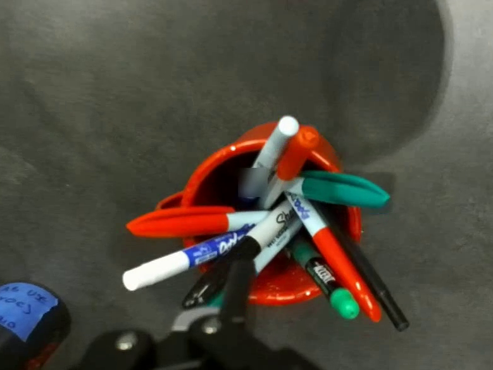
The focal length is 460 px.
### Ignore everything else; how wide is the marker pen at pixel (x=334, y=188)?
1.4 cm.

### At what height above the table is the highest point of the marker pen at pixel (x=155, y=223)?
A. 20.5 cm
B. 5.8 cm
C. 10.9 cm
C

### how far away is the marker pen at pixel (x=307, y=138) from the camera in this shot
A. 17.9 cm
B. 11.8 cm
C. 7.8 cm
A

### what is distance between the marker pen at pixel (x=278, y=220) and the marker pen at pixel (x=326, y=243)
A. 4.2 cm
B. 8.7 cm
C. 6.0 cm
A

